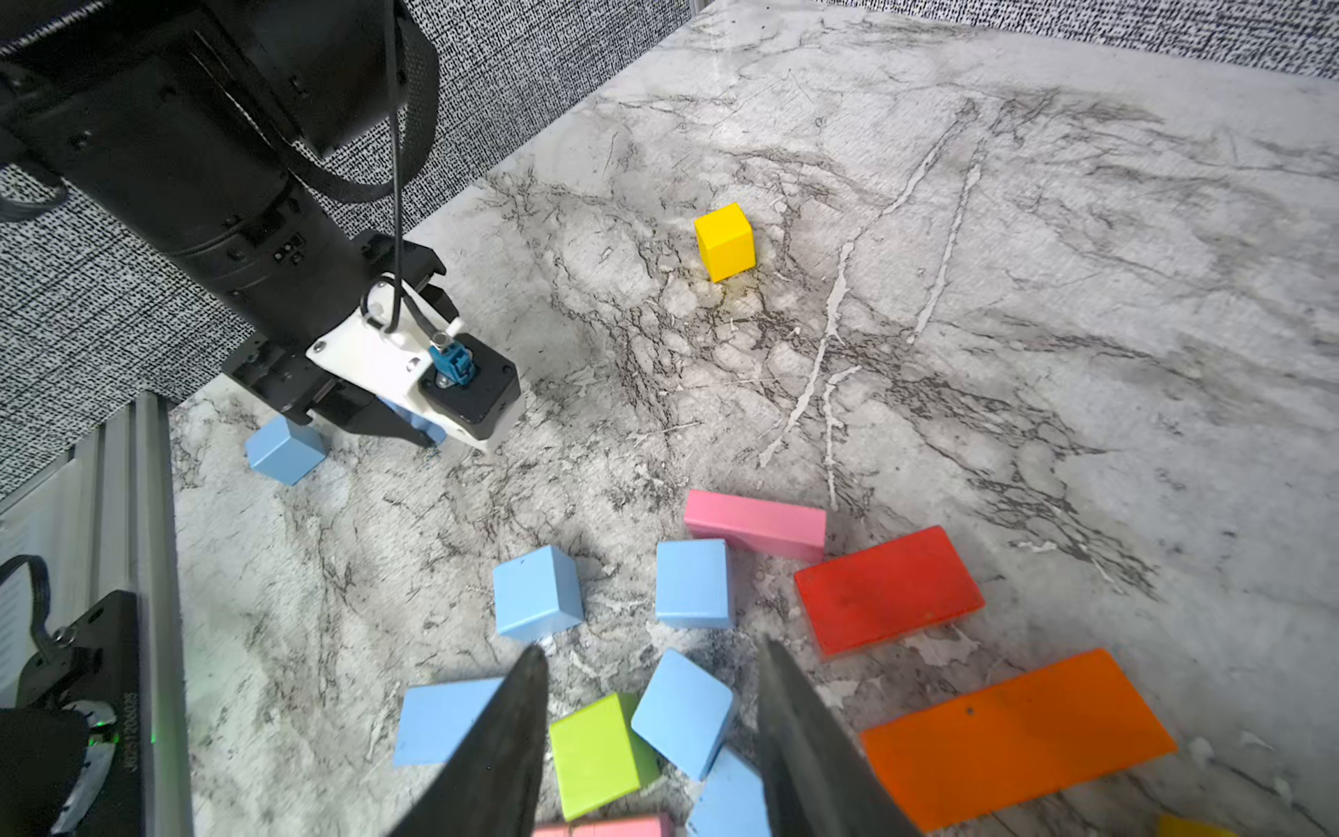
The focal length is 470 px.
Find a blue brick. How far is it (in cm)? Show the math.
Position in the image: (694, 602)
Endpoints: (657, 584), (730, 584)
Size in the image = 730 - 657 = 73 px
True size: about 3.1 cm
Distance from the camera = focal length * true size / size in the image = 470 * 3.1 / 73 = 20.0 cm
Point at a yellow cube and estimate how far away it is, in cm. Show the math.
Position in the image: (722, 228)
Endpoints: (700, 253), (752, 231)
Size in the image = sqrt((752 - 700)^2 + (253 - 231)^2) = 56 px
True size: about 3.5 cm
Distance from the camera = focal length * true size / size in the image = 470 * 3.5 / 56 = 29.4 cm
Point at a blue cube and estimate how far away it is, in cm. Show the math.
Position in the image: (685, 710)
Endpoints: (643, 694), (725, 735)
Size in the image = sqrt((725 - 643)^2 + (735 - 694)^2) = 92 px
True size: about 3.3 cm
Distance from the camera = focal length * true size / size in the image = 470 * 3.3 / 92 = 16.9 cm
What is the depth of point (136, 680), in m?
0.280
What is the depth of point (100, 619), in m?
0.307
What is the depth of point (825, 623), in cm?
17.8
